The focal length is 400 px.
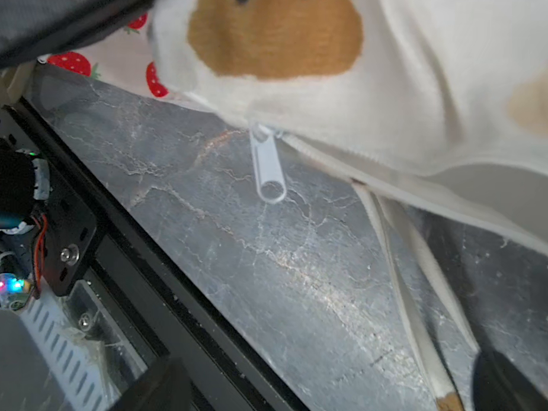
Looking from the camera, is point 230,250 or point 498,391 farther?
point 230,250

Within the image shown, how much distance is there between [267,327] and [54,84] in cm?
31.3

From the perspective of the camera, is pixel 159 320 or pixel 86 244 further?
pixel 86 244

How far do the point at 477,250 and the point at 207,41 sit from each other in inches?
6.63

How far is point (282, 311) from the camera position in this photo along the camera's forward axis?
255 millimetres

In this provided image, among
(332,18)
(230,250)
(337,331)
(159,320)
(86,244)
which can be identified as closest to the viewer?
(332,18)

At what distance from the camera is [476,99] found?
3.30 inches

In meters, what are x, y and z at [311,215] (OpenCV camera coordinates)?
(0.025, 0.005, 0.247)

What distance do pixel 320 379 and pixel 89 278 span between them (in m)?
0.21

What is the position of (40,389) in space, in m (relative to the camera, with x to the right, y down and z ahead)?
(-0.181, 0.133, 0.370)

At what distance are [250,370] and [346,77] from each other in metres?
0.22

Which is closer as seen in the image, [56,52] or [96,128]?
[56,52]

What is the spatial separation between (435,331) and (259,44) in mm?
174

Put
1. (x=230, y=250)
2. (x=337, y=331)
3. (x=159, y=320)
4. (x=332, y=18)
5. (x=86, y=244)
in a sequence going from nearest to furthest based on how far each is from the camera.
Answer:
1. (x=332, y=18)
2. (x=337, y=331)
3. (x=230, y=250)
4. (x=159, y=320)
5. (x=86, y=244)

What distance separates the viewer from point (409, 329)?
0.684ft

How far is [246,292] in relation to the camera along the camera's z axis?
0.889ft

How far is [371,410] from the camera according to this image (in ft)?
0.72

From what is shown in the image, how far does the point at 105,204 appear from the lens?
35.4cm

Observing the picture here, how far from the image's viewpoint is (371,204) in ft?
0.74

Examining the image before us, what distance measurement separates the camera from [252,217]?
272mm

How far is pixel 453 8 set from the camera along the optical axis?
0.07 m

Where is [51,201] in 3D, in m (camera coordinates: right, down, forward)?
(-0.186, -0.007, 0.374)

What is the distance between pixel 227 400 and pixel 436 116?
23.6 cm
